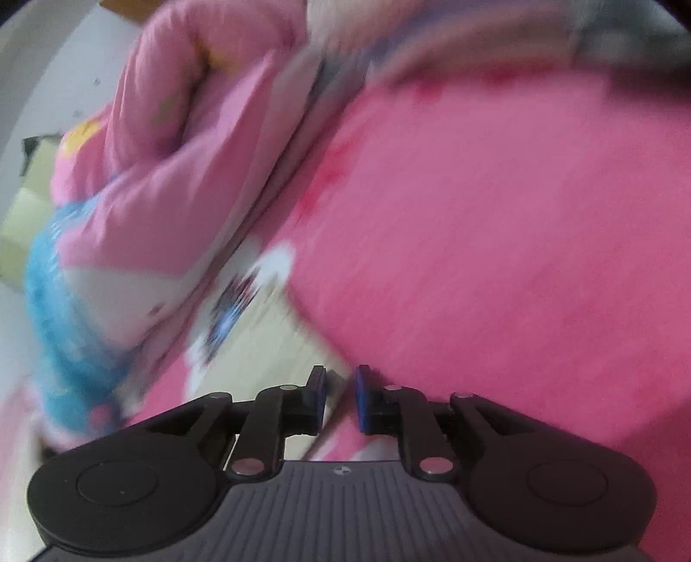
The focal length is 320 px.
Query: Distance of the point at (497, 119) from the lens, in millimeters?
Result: 186 millimeters
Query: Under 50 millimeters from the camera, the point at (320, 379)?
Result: nope
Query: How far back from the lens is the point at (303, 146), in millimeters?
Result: 397 millimeters
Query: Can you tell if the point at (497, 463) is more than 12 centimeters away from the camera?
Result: nope
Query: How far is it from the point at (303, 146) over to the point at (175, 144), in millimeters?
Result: 203 millimeters
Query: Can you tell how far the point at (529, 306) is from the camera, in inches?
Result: 5 inches
